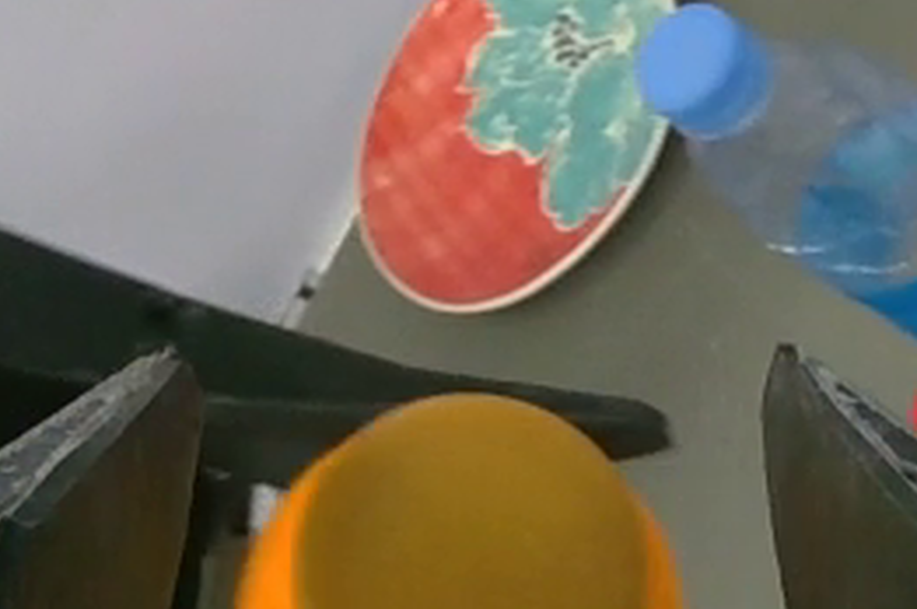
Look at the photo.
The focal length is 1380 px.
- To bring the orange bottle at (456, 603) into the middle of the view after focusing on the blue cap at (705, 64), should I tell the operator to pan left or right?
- Left
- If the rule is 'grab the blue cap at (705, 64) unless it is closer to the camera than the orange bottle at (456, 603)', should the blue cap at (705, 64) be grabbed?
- Yes
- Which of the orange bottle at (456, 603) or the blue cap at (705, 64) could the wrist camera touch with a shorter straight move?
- The orange bottle
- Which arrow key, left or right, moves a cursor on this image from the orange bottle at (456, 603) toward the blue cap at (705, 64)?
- Right
